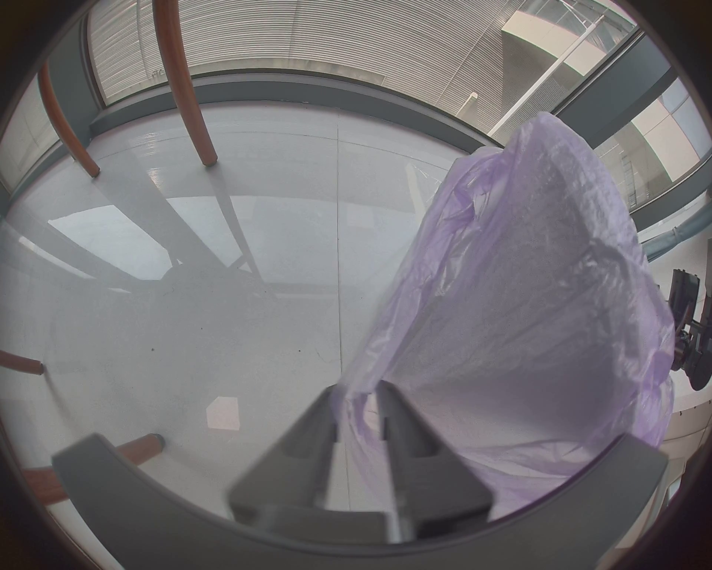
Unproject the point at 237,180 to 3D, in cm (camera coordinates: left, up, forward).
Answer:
(18.0, 16.1, 24.2)

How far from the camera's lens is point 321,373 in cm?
21.7

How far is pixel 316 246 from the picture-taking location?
9.93 inches

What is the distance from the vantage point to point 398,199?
0.313 m

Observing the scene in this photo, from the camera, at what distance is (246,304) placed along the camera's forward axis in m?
0.211

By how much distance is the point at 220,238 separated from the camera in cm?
21.9

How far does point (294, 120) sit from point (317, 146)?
3.82 inches

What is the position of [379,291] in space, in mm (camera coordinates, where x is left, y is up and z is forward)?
(-33, -7, 262)

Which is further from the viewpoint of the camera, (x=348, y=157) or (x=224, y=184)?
(x=348, y=157)

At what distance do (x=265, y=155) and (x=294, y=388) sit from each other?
1.157ft

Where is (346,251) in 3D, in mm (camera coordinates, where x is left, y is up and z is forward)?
(12, 49, 262)

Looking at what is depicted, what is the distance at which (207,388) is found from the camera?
0.179m

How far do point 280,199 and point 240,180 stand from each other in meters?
0.075

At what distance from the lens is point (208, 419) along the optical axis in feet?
0.559

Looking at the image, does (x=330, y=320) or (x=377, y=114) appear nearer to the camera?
(x=330, y=320)

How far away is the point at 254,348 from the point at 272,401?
0.219ft

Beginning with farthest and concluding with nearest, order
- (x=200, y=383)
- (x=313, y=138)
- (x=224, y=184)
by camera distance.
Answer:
(x=313, y=138) → (x=224, y=184) → (x=200, y=383)

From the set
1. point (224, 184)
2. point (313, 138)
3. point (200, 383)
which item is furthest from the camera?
point (313, 138)

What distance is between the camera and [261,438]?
0.597 ft

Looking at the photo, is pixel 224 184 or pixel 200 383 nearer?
pixel 200 383

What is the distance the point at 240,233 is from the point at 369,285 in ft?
0.614

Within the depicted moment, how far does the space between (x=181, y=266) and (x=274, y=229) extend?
0.136m

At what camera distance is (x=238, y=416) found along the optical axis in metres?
0.185
